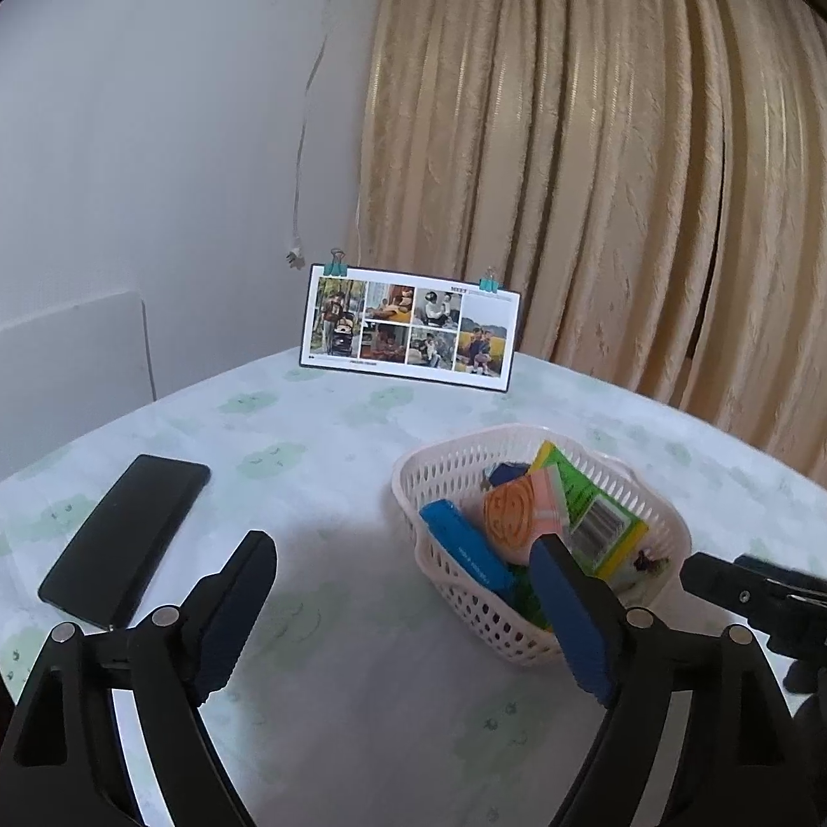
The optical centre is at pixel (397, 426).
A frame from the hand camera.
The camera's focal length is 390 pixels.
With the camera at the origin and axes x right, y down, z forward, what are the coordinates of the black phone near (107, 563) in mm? (-189, 85, 190)
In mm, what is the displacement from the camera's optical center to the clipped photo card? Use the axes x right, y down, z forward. (-19, -146, 511)
